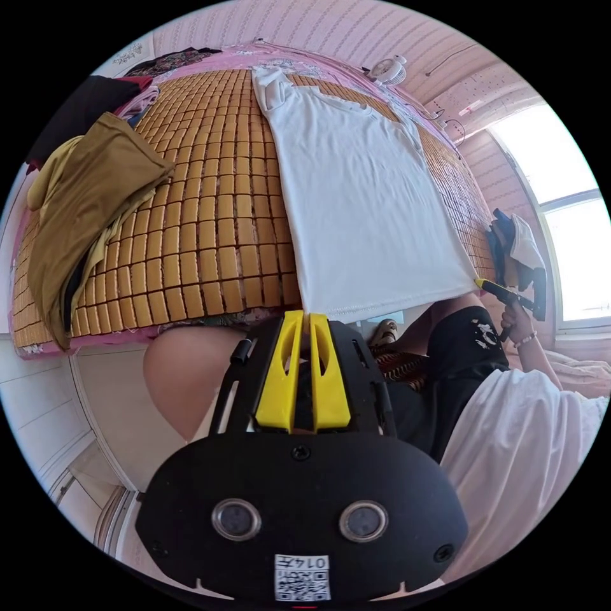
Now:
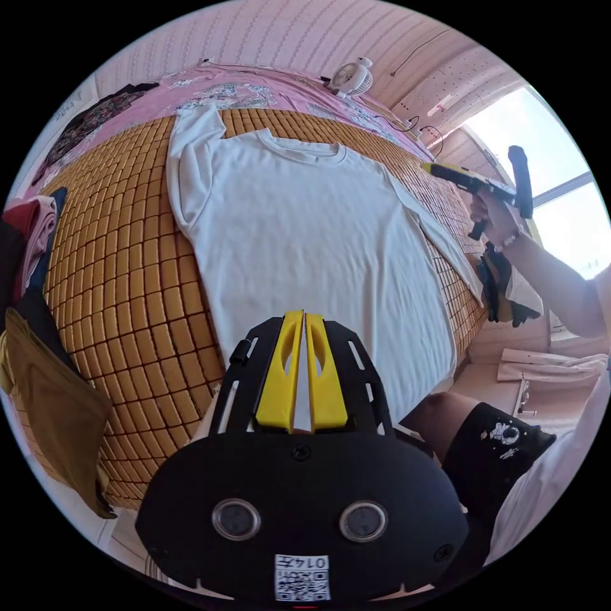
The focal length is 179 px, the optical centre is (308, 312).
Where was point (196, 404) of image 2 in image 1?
[253, 184]
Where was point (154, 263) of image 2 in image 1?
[245, 122]
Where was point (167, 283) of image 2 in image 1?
[253, 130]
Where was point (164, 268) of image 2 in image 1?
[252, 125]
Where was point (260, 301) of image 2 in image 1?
[314, 151]
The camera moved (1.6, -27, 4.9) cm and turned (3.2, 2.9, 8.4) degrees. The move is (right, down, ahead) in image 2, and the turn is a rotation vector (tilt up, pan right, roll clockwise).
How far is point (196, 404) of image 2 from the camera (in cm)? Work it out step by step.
Match in image 1: (253, 184)
Lens distortion: too large to triangulate
Depth ≈ 17.3 cm
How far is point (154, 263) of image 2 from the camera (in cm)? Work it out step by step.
Match in image 1: (245, 122)
Lens distortion: too large to triangulate
Depth ≈ 17.8 cm
